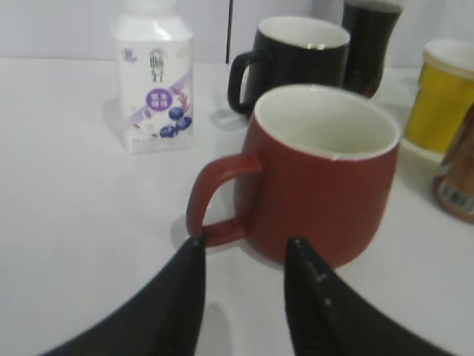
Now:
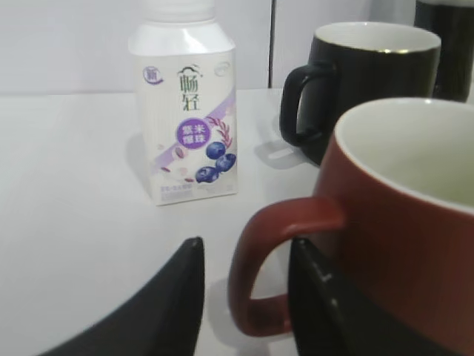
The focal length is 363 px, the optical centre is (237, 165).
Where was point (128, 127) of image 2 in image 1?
[103, 90]
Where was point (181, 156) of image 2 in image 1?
[149, 116]
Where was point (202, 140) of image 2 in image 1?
[166, 105]
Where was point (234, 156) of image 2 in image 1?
[190, 118]
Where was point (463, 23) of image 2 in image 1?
[377, 23]
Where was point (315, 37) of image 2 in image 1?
[258, 30]
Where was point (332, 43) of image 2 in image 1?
[269, 36]
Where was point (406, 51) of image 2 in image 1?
[322, 47]
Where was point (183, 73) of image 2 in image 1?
[152, 55]
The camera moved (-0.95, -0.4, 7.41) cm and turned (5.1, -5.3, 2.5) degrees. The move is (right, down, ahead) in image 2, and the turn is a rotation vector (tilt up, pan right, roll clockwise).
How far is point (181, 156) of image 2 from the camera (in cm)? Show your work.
Match in image 1: (149, 116)
Lens distortion: small
Without the rotation = (149, 116) rotated by (-5.1, 5.3, -2.5) degrees = (183, 152)
Disparity in y = 152 - 156 = -4 px, too small to triangulate
Depth ≈ 20.8 cm
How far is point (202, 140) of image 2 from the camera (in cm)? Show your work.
Match in image 1: (166, 105)
Lens distortion: small
Without the rotation = (166, 105) rotated by (-5.1, 5.3, -2.5) degrees = (199, 141)
Disparity in x = 199 - 202 = -3 px, too small to triangulate
Depth ≈ 20.6 cm
